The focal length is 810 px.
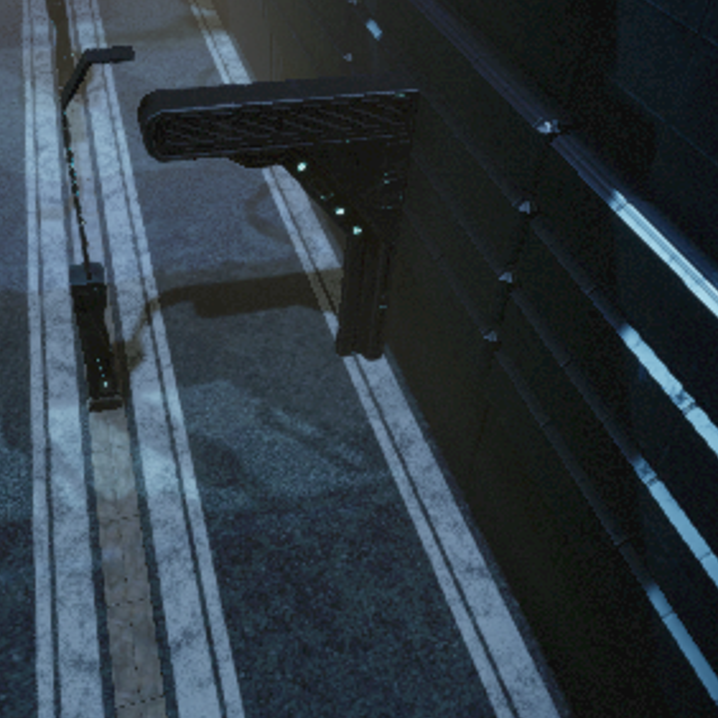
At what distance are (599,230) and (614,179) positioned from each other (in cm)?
47

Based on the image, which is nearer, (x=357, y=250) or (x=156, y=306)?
(x=357, y=250)

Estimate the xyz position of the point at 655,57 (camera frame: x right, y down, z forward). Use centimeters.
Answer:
(238, -246, 653)

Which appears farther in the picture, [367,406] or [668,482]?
[367,406]

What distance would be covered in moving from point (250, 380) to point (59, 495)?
3.44m

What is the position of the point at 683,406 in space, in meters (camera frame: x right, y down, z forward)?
(2.58, 0.34, 6.77)

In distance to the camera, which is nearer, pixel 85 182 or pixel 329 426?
pixel 329 426

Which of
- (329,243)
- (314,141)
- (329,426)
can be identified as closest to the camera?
(314,141)

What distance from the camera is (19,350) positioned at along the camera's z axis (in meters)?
13.3

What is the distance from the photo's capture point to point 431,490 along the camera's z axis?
476 inches

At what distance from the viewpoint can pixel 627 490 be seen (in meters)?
7.71

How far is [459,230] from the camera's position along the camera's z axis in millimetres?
10111

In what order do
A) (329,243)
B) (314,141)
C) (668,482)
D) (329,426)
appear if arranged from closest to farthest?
(668,482)
(314,141)
(329,426)
(329,243)

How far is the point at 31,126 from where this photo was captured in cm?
1842

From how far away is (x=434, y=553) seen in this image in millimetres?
11356

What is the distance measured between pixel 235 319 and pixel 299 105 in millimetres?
5094

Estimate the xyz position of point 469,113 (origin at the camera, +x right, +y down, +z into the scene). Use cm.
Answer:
(126, -288, 929)

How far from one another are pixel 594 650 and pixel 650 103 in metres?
5.82

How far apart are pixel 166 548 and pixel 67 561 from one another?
1277mm

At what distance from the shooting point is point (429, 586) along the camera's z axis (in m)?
11.0

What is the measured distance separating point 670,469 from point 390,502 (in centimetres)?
539

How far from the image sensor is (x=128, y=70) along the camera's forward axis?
2089cm

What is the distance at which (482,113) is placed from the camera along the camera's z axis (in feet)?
29.5
